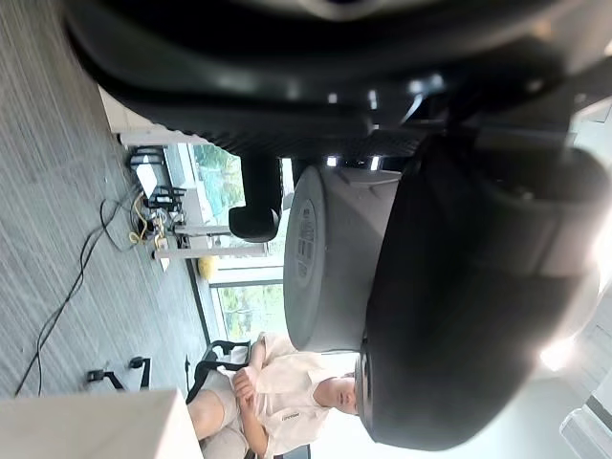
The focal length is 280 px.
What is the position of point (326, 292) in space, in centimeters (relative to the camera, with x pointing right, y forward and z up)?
(0.2, 8.2, -1.4)

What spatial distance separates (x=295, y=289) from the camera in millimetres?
106

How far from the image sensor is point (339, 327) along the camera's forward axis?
0.280ft

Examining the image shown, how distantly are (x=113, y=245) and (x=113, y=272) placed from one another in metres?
0.137

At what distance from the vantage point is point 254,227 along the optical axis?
0.414ft

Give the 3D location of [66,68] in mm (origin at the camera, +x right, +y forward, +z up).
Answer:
(-1036, 1146, 721)

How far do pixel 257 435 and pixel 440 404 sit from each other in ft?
4.298

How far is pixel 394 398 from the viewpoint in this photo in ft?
0.218

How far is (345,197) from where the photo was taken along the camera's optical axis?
85 mm

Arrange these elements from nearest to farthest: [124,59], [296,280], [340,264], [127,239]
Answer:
[124,59]
[340,264]
[296,280]
[127,239]

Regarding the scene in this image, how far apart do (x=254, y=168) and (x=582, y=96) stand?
10.3 centimetres

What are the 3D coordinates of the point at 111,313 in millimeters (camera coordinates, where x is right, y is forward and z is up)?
(-1037, 1423, -344)

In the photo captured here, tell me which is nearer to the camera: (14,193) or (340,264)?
(340,264)

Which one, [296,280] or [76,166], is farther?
[76,166]

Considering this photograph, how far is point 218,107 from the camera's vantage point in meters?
0.050

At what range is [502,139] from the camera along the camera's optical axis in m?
0.048

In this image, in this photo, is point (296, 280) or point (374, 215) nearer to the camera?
point (374, 215)

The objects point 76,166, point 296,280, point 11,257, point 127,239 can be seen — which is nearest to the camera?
point 296,280

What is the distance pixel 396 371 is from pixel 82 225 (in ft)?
5.189

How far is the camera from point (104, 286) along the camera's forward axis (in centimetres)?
137.7

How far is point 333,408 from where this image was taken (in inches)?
49.08

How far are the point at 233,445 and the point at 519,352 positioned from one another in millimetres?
1323

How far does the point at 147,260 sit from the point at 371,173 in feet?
6.690
